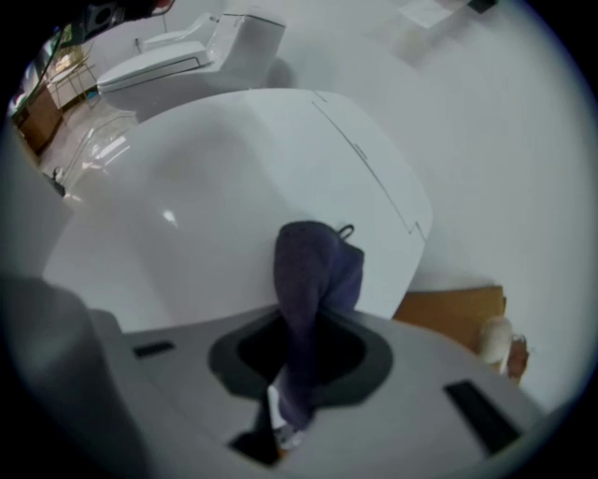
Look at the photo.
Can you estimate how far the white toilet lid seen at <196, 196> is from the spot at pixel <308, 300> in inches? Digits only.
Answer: 5.1
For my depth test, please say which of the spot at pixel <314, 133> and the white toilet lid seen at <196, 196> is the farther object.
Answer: spot at pixel <314, 133>
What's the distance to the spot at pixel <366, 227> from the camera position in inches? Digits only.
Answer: 6.8
